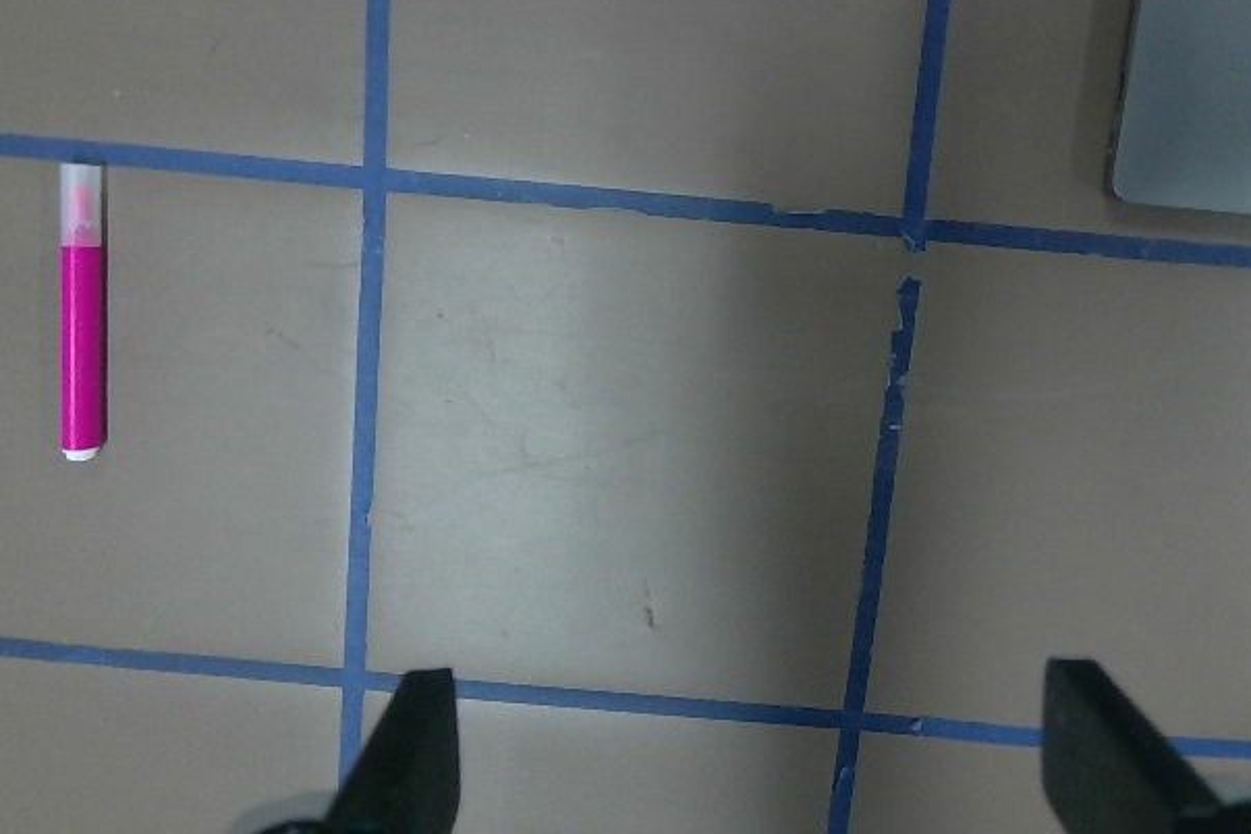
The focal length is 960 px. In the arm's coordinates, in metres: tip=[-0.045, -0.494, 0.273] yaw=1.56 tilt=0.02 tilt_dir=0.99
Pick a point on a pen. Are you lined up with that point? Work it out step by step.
Pen: pixel (79, 181)
Spot straight below the gripper: (692, 390)
Error right in the image ≈ -0.266 m
Error up in the image ≈ 0.100 m
Image right, in the arm's axes = (cos(yaw), sin(yaw)) = (cos(1.56), sin(1.56)) = (0.011, 1.000)
Image up, in the arm's axes = (-sin(yaw), cos(yaw)) = (-1.000, 0.011)
Move = error right * image right + error up * image up = -0.266 * (0.011, 1.000) + 0.100 * (-1.000, 0.011) = (-0.103, -0.265) m
New position = tip + move = (-0.045, -0.494) + (-0.103, -0.265) = (-0.148, -0.759) m
Length of the move = sqrt((-0.103)^2 + (-0.265)^2) = 0.284 m
Lined up (within 0.02 m)? 0.284 >= 0.02, so no
